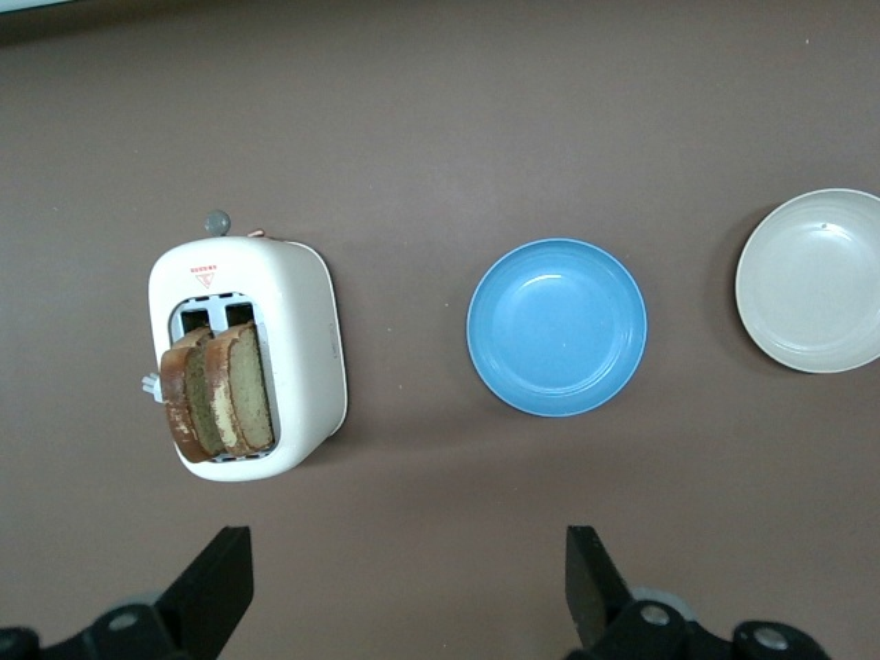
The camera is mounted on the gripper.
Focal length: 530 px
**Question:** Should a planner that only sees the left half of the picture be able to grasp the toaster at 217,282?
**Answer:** yes

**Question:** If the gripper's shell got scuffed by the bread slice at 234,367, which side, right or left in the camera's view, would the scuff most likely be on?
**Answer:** left

